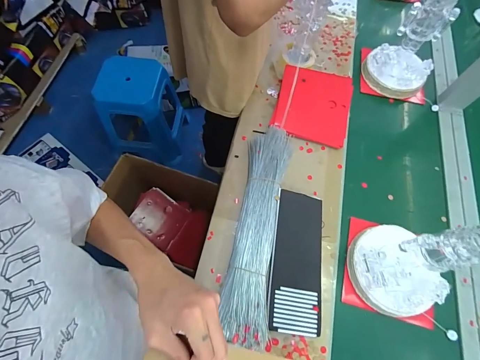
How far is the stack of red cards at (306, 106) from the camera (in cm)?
83.6
